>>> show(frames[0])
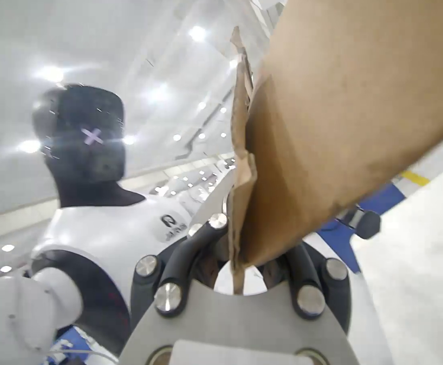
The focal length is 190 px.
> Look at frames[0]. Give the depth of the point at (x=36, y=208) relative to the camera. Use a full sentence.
The distance between the camera and the point at (x=36, y=208) comes out to 4.19 metres.
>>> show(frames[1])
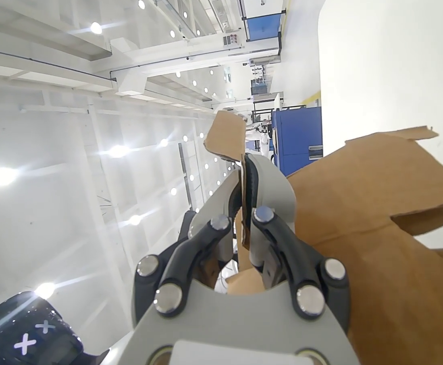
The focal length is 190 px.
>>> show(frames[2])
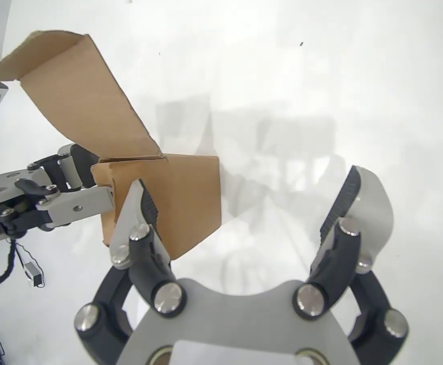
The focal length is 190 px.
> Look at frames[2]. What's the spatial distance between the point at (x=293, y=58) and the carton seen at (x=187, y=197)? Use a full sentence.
The vector from the point at (x=293, y=58) to the carton seen at (x=187, y=197) has a length of 0.16 metres.
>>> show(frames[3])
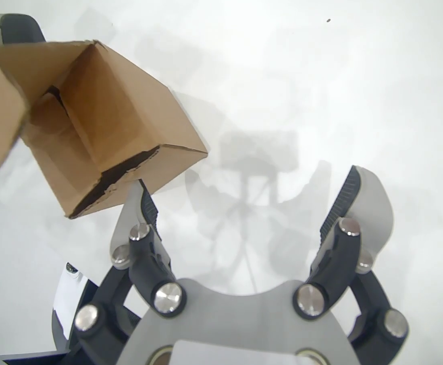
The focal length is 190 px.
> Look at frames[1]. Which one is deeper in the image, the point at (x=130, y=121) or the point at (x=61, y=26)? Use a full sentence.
Checking the point at (x=61, y=26) against the point at (x=130, y=121), the farther from the camera turns out to be the point at (x=130, y=121).
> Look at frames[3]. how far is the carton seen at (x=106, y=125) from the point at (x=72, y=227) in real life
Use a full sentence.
As the crow flies, the point at (x=72, y=227) to the carton seen at (x=106, y=125) is 0.18 metres.
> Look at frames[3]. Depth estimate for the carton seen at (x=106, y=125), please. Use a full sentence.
Relative to the camera, the carton seen at (x=106, y=125) sits at a depth of 0.12 metres.
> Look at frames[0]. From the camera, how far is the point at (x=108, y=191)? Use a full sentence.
The point at (x=108, y=191) appears at a camera distance of 0.43 metres.
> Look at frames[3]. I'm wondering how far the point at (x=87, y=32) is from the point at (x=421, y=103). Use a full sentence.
The distance separating the point at (x=421, y=103) and the point at (x=87, y=32) is roughly 0.36 metres.
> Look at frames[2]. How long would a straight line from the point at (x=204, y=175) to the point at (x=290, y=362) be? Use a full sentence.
The real-world distance between the point at (x=204, y=175) and the point at (x=290, y=362) is approximately 0.16 metres.
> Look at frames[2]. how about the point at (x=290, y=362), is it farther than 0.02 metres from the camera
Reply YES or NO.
YES
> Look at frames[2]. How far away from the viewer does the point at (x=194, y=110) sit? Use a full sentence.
The point at (x=194, y=110) lies at roughly 0.22 metres from the camera.
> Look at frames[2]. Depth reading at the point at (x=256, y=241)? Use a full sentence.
Along the camera's viewing axis, the point at (x=256, y=241) is 0.21 metres out.
